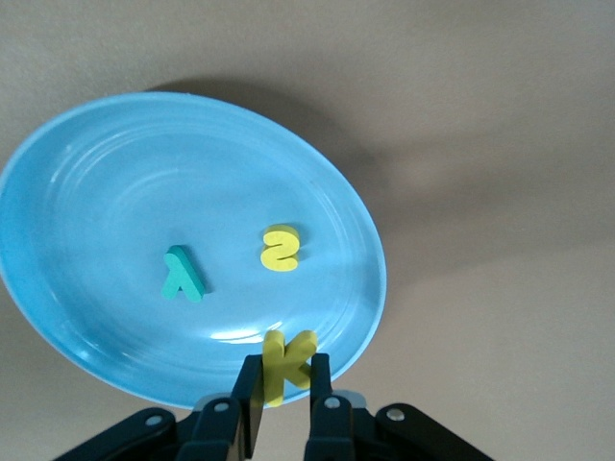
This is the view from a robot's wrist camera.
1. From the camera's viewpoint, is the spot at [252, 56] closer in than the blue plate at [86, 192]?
yes
